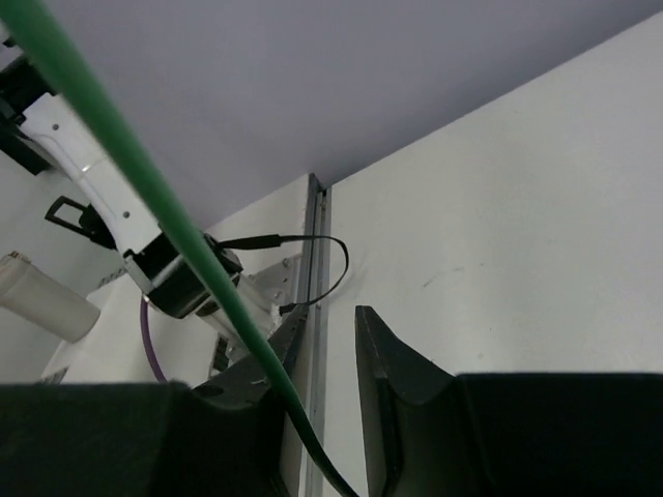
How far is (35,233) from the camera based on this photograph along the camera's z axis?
2.059 m

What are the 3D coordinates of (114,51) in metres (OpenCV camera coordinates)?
(-0.304, -0.274, 0.551)

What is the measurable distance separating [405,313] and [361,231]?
6.02 inches

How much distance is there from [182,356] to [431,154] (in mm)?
422

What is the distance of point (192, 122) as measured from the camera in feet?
2.032

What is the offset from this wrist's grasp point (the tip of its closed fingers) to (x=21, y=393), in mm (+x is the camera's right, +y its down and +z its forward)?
(-25, -11, -115)

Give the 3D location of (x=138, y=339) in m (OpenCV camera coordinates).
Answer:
(-0.314, 0.139, 0.641)

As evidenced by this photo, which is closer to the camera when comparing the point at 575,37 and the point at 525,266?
the point at 525,266

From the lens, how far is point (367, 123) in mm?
610

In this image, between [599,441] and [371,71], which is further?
[371,71]

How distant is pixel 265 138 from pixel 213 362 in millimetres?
344

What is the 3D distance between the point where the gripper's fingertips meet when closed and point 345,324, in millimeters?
275

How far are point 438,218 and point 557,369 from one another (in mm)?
207

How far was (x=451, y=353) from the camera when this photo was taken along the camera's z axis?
0.330 m

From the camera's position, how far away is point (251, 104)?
1.960 ft

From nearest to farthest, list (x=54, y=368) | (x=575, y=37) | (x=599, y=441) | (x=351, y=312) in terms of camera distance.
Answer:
(x=599, y=441) < (x=351, y=312) < (x=575, y=37) < (x=54, y=368)

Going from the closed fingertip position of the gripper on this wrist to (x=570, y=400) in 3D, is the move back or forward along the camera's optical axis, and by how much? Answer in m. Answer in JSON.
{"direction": "back", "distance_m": 0.116}

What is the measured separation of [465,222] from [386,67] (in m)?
0.268

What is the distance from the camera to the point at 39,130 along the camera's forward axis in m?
0.378

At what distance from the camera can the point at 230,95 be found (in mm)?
590

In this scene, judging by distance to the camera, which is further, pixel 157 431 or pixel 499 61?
pixel 499 61

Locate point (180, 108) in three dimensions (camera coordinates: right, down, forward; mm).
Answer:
(-233, -214, 604)

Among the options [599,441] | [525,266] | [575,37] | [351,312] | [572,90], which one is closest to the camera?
[599,441]

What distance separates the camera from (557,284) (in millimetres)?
318

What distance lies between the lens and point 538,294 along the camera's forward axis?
32.2cm

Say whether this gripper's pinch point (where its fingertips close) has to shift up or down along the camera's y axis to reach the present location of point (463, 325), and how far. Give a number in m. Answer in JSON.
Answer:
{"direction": "down", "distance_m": 0.039}

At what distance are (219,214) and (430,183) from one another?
408 millimetres
